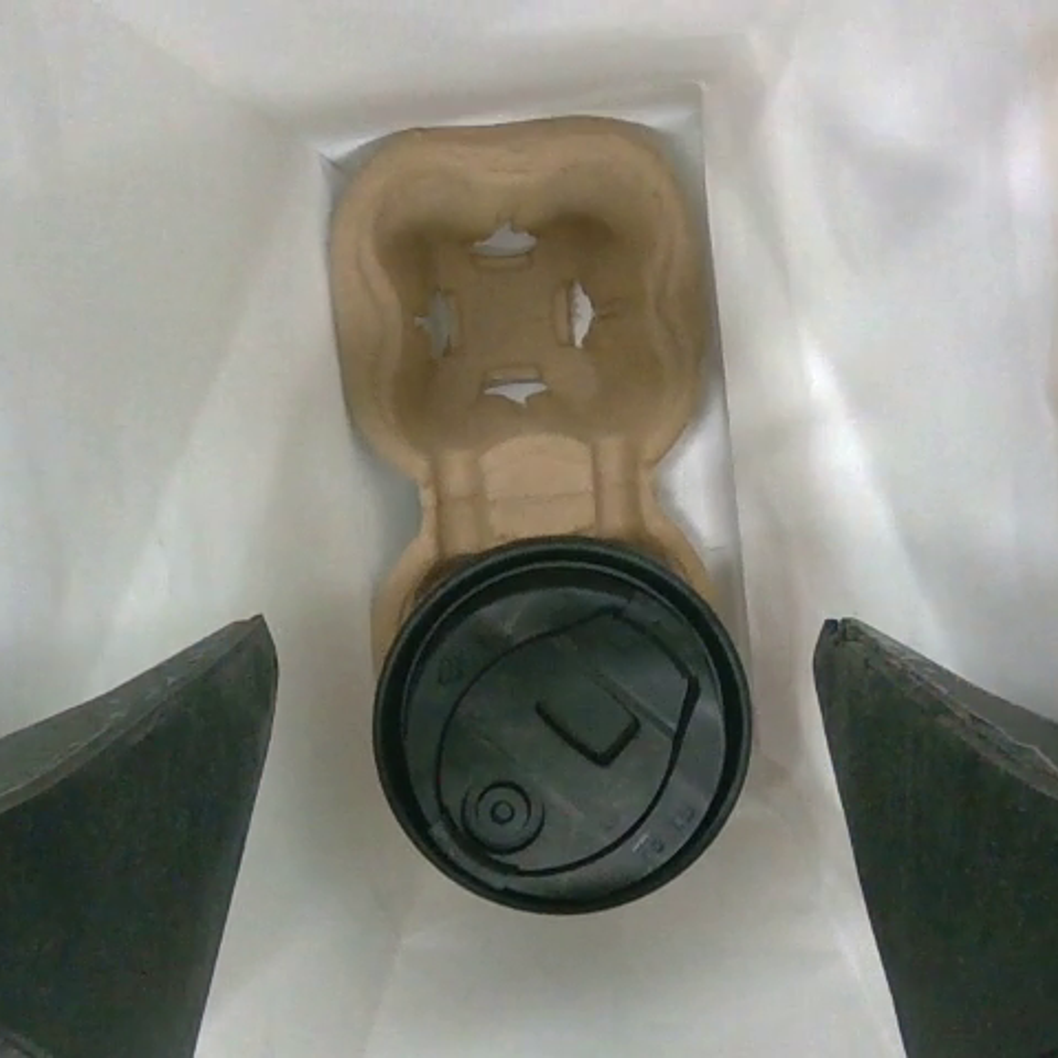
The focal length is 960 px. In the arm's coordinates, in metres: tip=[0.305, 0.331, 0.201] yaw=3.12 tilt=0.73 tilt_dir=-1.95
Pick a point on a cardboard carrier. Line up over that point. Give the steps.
Cardboard carrier: pixel (519, 307)
Spot straight below the gripper: (453, 543)
Gap right in the image ≈ 0.018 m
Gap up in the image ≈ 0.052 m
Image right, in the arm's axes = (cos(yaw), sin(yaw)) = (cos(3.12), sin(3.12)) = (-1.000, 0.022)
Image up, in the arm's axes = (-sin(yaw), cos(yaw)) = (-0.022, -1.000)
Move = gap right * image right + gap up * image up = 0.018 * (-1.000, 0.022) + 0.052 * (-0.022, -1.000) = (-0.019, -0.052) m
Target = tip + move = (0.305, 0.331) + (-0.019, -0.052) = (0.286, 0.279) m
Distance to move = sqrt((-0.019)^2 + (-0.052)^2) = 0.055 m
Lined up before moving (within 0.02 m)? 0.055 >= 0.02, so no
